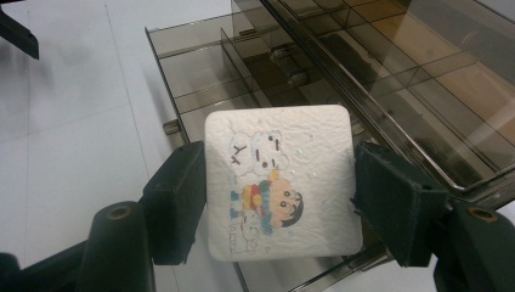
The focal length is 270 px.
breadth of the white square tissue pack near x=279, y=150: 0.048 metres
